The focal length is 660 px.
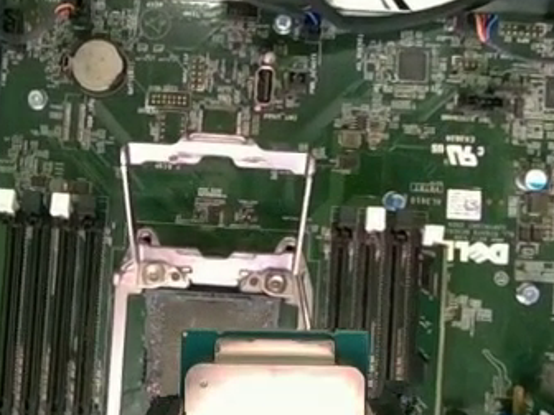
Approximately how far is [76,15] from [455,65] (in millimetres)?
148

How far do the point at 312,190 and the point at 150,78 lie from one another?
7.7cm

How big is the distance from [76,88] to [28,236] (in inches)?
2.38

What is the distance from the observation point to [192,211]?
0.254 m

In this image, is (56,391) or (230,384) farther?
(56,391)

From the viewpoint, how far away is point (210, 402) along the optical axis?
15.3cm

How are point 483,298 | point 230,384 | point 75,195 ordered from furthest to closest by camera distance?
point 483,298 → point 75,195 → point 230,384

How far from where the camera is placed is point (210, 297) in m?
0.251

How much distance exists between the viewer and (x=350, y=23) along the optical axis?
238 millimetres

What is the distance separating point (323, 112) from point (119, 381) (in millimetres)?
130

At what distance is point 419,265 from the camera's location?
0.823 ft

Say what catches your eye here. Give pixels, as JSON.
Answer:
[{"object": "socket", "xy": [193, 317]}]

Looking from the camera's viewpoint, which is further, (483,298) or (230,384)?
(483,298)

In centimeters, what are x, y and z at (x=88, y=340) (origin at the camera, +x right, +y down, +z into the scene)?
(-7.2, 5.1, 25.1)

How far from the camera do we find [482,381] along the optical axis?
0.859 ft

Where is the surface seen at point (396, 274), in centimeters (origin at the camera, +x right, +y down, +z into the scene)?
(4.5, 2.5, 25.4)

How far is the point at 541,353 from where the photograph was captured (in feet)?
0.861

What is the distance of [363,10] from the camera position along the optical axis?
0.264 m
